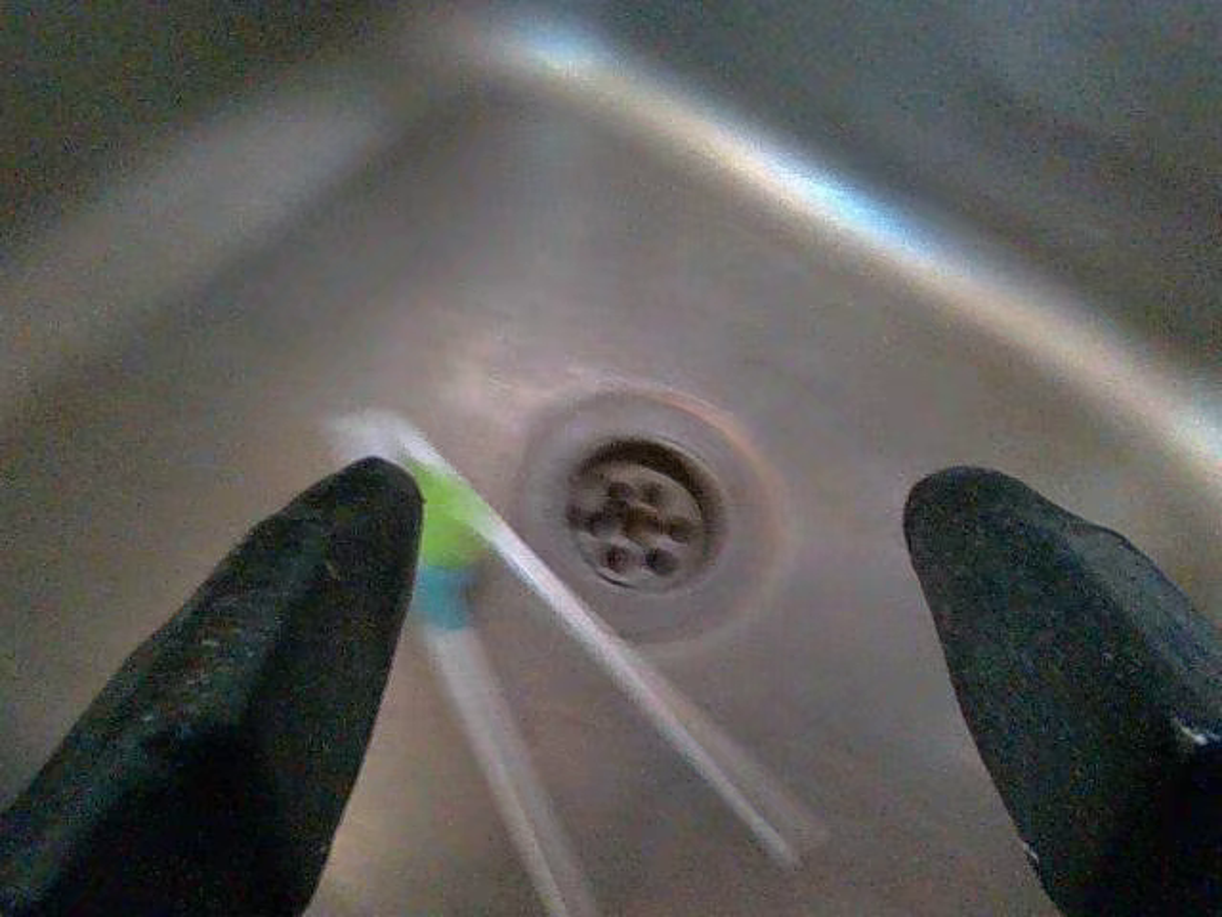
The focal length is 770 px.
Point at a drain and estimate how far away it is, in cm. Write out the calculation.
Location: (642, 505)
Endpoints: (568, 505), (714, 523)
Size in the image = √((714 − 568)² + (523 − 505)²) = 147 px
Physical size ≈ 4.8 cm
Distance = focal length × physical size ÷ size in the image = 770 × 4.8 ÷ 147 = 25.1 cm
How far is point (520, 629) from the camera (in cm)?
22.7
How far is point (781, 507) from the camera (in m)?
0.256
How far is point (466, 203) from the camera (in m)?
0.288
